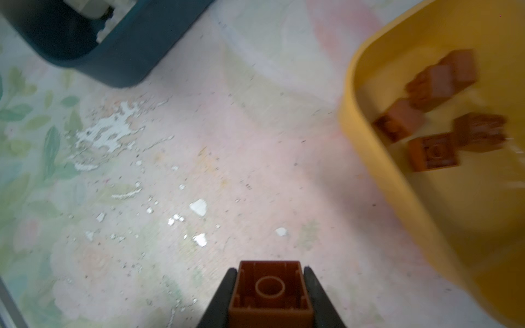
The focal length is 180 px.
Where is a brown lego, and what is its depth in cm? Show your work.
Position in the image: (402, 120)
Endpoints: (388, 108), (412, 134)
Span in pixels = √((412 - 388)² + (134 - 108)²) = 35 px
Actual span ≈ 3.2 cm
Distance = focal length × actual span / span in pixels = 180 × 3.2 / 35 = 16.5 cm
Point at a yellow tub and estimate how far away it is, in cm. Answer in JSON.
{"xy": [460, 207], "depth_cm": 19.6}
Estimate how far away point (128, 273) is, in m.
0.218
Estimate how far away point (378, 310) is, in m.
0.193
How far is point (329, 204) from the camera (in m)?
0.208
